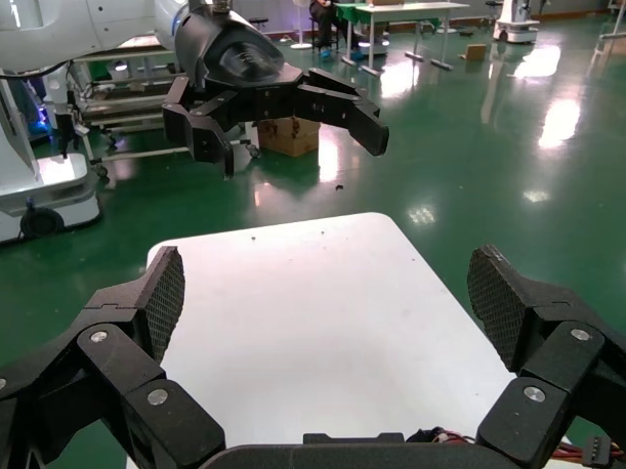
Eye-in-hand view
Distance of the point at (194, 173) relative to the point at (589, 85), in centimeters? roughly 406.6 centimeters
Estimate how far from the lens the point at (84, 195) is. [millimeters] roughly 2373 millimeters
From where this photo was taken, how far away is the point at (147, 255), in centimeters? roughly 221.3 centimeters
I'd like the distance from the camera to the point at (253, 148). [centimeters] roughly 332.5 centimeters
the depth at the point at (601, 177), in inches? roughly 113.6 inches
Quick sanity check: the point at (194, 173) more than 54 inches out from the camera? yes
